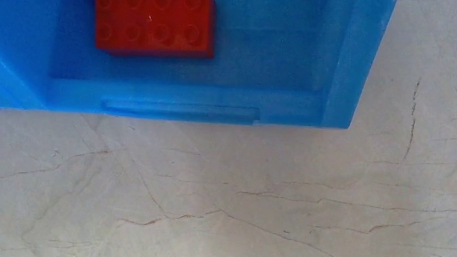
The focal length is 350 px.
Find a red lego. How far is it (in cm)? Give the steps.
Location: (160, 22)
Edge pixels: (95, 22), (214, 23)
Apparent size = √((214 - 95)² + (23 - 22)²) = 119 px
Actual size ≈ 6.5 cm
Depth = focal length × actual size / apparent size = 350 × 6.5 / 119 = 19.1 cm
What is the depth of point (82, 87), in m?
0.163
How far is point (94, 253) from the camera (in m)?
0.234
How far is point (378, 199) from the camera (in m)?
0.205
